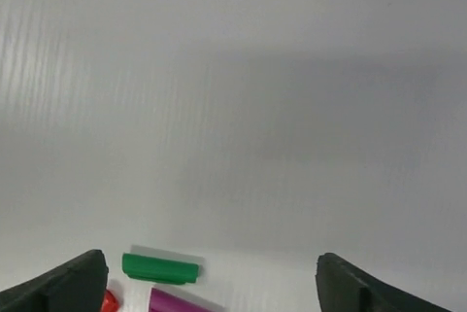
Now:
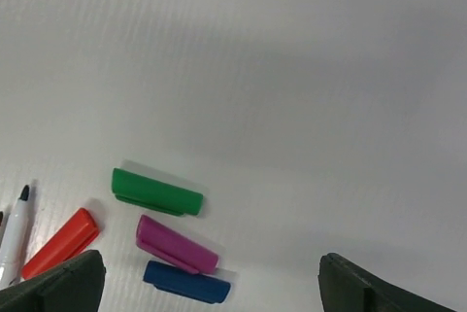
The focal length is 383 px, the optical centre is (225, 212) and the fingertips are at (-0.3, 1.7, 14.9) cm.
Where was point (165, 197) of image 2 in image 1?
[169, 271]
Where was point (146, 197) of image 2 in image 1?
[153, 273]
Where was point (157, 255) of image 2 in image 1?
out of view
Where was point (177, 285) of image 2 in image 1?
out of view
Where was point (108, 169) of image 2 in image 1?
[120, 254]
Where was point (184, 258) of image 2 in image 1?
out of view
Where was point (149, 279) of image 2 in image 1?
out of view
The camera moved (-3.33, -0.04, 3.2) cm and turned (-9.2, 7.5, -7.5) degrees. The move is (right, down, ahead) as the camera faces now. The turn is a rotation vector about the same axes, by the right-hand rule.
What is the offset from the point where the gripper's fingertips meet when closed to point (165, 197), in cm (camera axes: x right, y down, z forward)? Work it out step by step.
Match in image 1: (169, 271)
Lens distortion: small
With the camera's turn undone = (169, 271) rotated by (9.2, -7.5, 7.5) degrees = (114, 199)
Shift in x = 114 - 165 = -51 px
Pixels from centre = 114 - 225 = -111 px
Depth = (focal length * move right - pixels from centre * move ahead) / shift = (383 * (-3.33) - (-111) * 3.2) / (-51) = (-1275.39 - (-355.2)) / (-51) = -920.19 / (-51) = 18.0 cm
Right of the camera = (x - centre x) * depth / focal length = (165 - 225) * 18.0 / 383 = -2.8 cm
Down from the camera = (y - centre y) * depth / focal length = (197 - 212) * 18.0 / 383 = -0.7 cm
From the fingertips = (right, down, depth) - fingertips = (-2.8, -0.7, 18.0) - (-0.3, 1.7, 14.9) = (-2.5, -2.4, 3.1) cm
Between the fingers? no
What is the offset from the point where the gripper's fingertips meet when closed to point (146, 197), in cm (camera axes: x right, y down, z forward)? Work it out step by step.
Match in image 1: (153, 273)
Lens distortion: small
With the camera's turn undone = (153, 273) rotated by (9.2, -7.5, 7.5) degrees = (97, 199)
Shift in x = 97 - 146 = -49 px
Pixels from centre = 97 - 225 = -128 px
Depth = (focal length * move right - pixels from centre * move ahead) / shift = (383 * (-3.33) - (-128) * 3.2) / (-49) = (-1275.39 - (-409.6)) / (-49) = -865.79 / (-49) = 17.7 cm
Right of the camera = (x - centre x) * depth / focal length = (146 - 225) * 17.7 / 383 = -3.7 cm
Down from the camera = (y - centre y) * depth / focal length = (197 - 212) * 17.7 / 383 = -0.7 cm
From the fingertips = (right, down, depth) - fingertips = (-3.7, -0.7, 17.7) - (-0.3, 1.7, 14.9) = (-3.4, -2.4, 2.8) cm
Between the fingers? no
